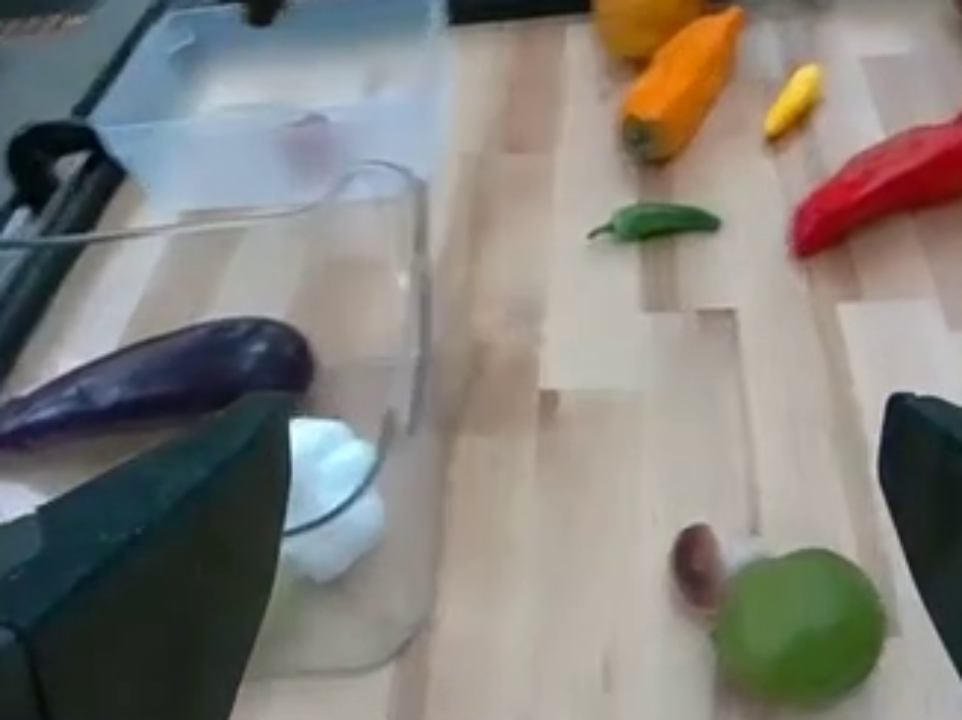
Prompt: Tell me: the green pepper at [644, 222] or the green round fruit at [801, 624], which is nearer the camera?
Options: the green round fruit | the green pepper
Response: the green round fruit

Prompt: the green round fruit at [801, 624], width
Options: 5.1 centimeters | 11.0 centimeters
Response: 5.1 centimeters

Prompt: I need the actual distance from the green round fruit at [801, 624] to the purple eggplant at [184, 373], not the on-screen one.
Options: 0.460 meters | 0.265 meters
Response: 0.265 meters

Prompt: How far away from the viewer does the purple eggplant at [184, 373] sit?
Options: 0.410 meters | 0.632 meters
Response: 0.410 meters

